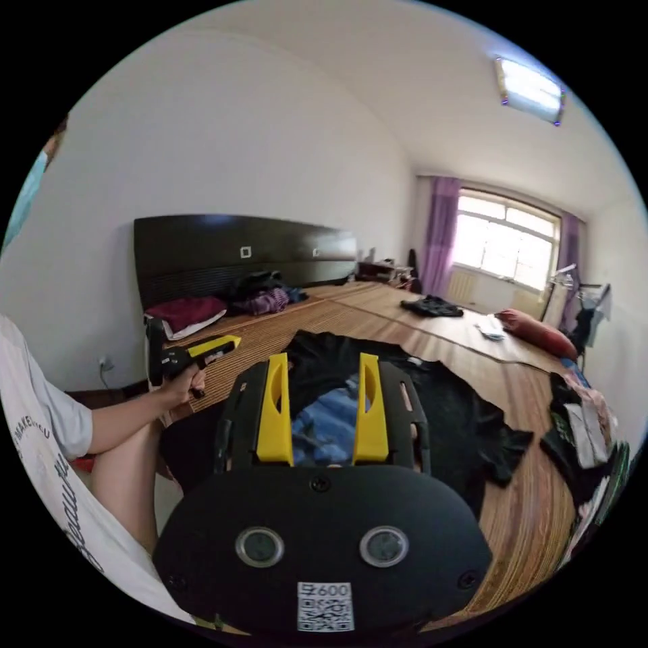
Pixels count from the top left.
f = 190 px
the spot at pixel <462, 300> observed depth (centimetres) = 406
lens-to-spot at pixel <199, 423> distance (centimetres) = 42
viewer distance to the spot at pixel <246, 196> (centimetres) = 127
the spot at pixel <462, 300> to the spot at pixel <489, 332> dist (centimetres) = 382
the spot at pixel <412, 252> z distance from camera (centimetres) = 439
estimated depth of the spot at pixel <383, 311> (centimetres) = 135
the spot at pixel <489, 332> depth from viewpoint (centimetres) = 112
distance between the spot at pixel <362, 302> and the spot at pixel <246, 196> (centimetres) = 132
